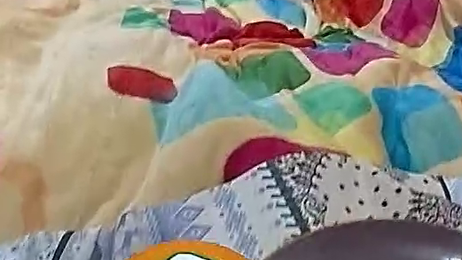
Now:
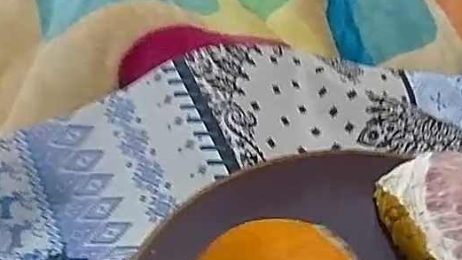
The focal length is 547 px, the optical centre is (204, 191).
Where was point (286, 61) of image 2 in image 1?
[350, 166]
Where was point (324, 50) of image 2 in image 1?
[379, 159]
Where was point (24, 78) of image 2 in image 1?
[148, 169]
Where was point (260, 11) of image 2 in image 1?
[329, 128]
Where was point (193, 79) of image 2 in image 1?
[281, 176]
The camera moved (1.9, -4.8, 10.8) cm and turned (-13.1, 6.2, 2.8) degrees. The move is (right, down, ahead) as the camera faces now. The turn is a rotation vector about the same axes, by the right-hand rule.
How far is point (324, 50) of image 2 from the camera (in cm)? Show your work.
Match in image 1: (379, 159)
Lens distortion: too large to triangulate
Depth by eye ~ 42.4 cm
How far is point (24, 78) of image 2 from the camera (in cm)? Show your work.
Match in image 1: (148, 169)
Lens distortion: too large to triangulate
Depth by eye ~ 36.3 cm
